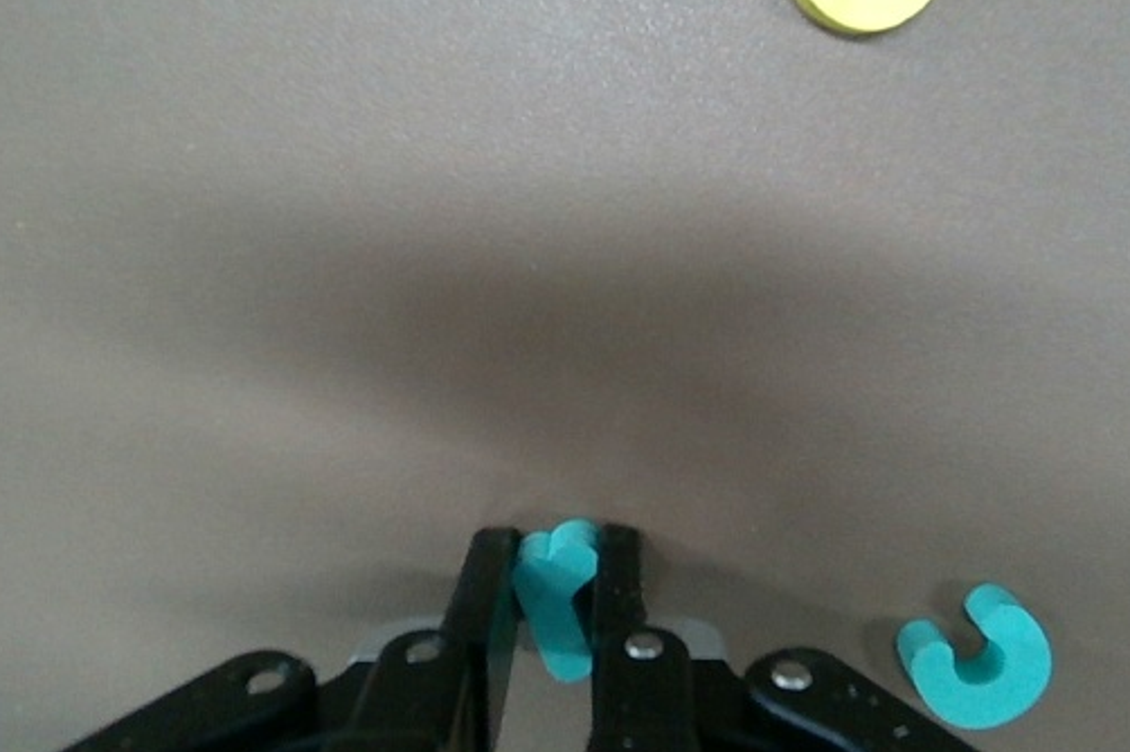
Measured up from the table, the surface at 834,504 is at 0 cm.
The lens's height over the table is 15 cm.
